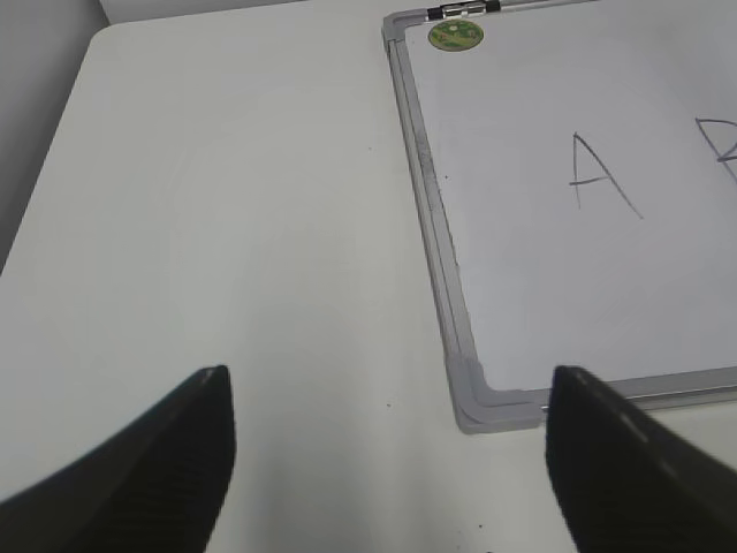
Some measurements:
Need the closer of the surface at (x=423, y=266) and the surface at (x=147, y=108) to the camera.
=> surface at (x=423, y=266)
How far is the surface at (x=396, y=512) from where the picture was taken, in cm? Roughly is fine.
=> 31
Which has the larger distance to the camera, the surface at (x=662, y=164) or the surface at (x=531, y=441)?
=> surface at (x=662, y=164)
Depth estimate for the surface at (x=19, y=393), please. Give it in cm. Roughly is fine.
=> 37
Give me the direct distance from the surface at (x=19, y=393) to the surface at (x=396, y=512). Give it in cm. Roughly is fine.
=> 26
Camera distance of the surface at (x=679, y=260), in cm? Roughly is fine.
=> 39
